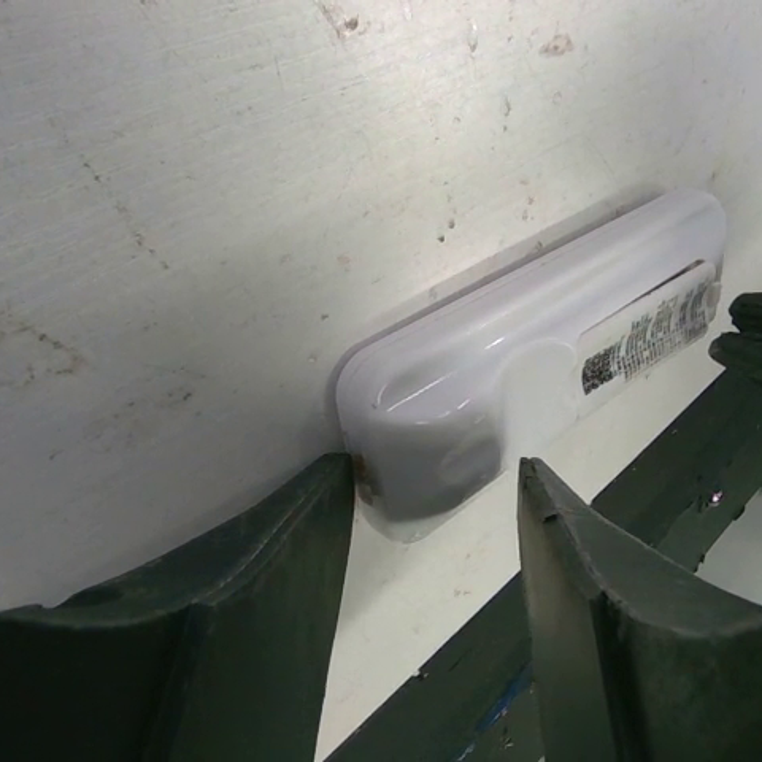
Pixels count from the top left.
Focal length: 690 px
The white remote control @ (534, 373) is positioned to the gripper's right.
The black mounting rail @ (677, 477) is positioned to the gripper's right.
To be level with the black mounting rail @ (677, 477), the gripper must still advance 3.2 in.
